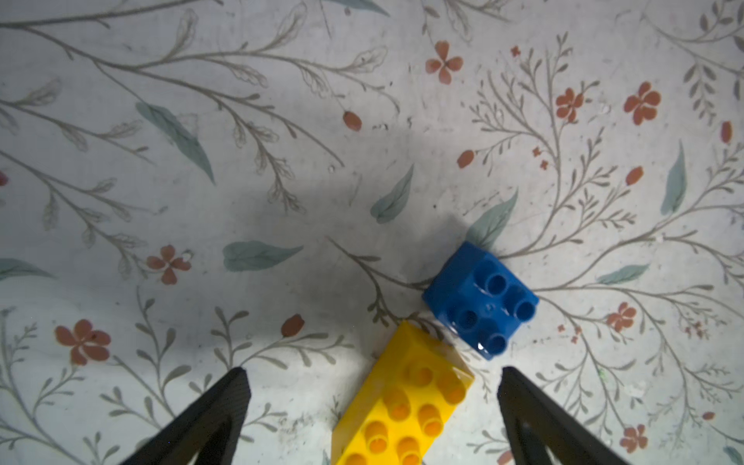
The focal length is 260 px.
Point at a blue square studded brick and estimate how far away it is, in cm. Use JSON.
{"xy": [476, 297], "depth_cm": 10.1}
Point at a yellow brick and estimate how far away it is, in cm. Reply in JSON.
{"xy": [419, 380], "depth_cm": 10.5}
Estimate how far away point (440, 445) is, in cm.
13.3
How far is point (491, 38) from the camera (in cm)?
10.3
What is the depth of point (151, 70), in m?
0.092
